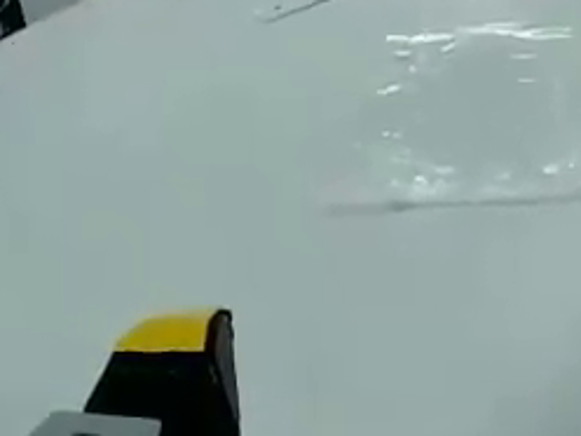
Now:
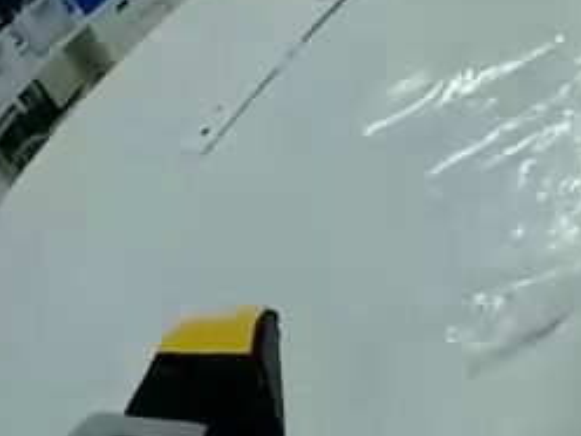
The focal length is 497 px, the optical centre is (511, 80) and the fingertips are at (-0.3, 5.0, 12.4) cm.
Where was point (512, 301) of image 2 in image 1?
[389, 186]
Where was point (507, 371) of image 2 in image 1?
[357, 223]
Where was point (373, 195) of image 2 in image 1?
[355, 91]
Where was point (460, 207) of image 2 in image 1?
[394, 122]
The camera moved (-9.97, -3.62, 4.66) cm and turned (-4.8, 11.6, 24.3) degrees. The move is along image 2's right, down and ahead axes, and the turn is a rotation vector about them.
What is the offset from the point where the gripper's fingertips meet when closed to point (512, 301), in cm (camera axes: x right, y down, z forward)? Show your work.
Match in image 1: (389, 186)
Lens distortion: large, but it mostly cancels out here
Without the rotation = (389, 186) rotated by (4.8, -11.6, -24.3) degrees = (332, 213)
Parallax in x = 332 - 512 = -180 px
Pixels from centre = 332 - 511 = -179 px
Depth = (focal length * move right - pixels from centre * move ahead) / parallax = (497 * (-9.97) - (-179) * 4.66) / (-180) = (-4955.09 - (-834.14)) / (-180) = -4120.95 / (-180) = 22.9 cm
Right of the camera ≈ 0.0 cm
Down from the camera ≈ 10.9 cm
Offset = (right, down, depth) - fingertips = (0.0, 10.9, 22.9) - (-0.3, 5.0, 12.4) = (0.3, 5.9, 10.5) cm
If I closed now, would that point be between the fingertips? no
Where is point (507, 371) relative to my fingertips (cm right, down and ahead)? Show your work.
Match in image 1: (357, 223)
Lens distortion: large, but it mostly cancels out here
Without the rotation = (357, 223) rotated by (4.8, -11.6, -24.3) degrees = (317, 263)
Parallax in x = 317 - 507 = -190 px
Pixels from centre = 317 - 511 = -194 px
Depth = (focal length * move right - pixels from centre * move ahead) / parallax = (497 * (-9.97) - (-194) * 4.66) / (-190) = (-4955.09 - (-904.04)) / (-190) = -4051.05 / (-190) = 21.3 cm
Right of the camera ≈ -0.2 cm
Down from the camera ≈ 14.2 cm
Offset = (right, down, depth) - fingertips = (-0.2, 14.2, 21.3) - (-0.3, 5.0, 12.4) = (0.1, 9.2, 8.9) cm
If I closed now, would that point be between the fingertips? no
